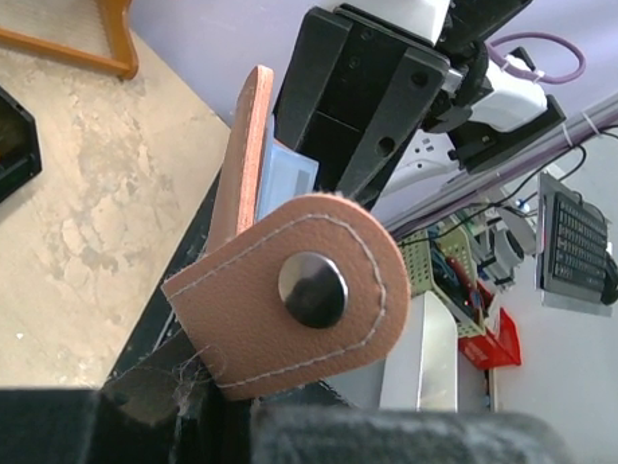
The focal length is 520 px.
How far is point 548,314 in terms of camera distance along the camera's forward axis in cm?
343.9

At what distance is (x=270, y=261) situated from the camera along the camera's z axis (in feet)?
0.245

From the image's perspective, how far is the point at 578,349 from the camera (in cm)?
314.3

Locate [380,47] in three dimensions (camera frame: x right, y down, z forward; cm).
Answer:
(3.3, -8.4, 24.0)

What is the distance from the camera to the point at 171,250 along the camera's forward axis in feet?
2.234

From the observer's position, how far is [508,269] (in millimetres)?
1579

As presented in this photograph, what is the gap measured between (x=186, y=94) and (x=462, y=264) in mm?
716

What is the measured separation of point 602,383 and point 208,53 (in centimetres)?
288.3

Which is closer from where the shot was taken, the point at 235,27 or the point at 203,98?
the point at 235,27

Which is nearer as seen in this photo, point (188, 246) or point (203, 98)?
point (188, 246)

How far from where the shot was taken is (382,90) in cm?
24.7

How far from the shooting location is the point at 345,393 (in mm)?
814

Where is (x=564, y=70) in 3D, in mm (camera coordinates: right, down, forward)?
(385, -243, 804)

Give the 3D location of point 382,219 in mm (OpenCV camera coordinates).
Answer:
(144, -25, 1054)

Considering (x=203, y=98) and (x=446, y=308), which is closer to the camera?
(x=203, y=98)

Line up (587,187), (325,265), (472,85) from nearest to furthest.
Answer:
(325,265), (472,85), (587,187)

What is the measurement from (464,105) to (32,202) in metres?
0.452

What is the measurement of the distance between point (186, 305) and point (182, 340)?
1.9cm

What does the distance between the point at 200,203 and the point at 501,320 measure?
311.8 centimetres

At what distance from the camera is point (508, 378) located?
3.330m

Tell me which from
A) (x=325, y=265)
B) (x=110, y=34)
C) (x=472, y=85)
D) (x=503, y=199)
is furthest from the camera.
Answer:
(x=503, y=199)

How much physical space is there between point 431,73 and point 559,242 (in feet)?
2.170

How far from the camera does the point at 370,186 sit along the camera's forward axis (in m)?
0.275
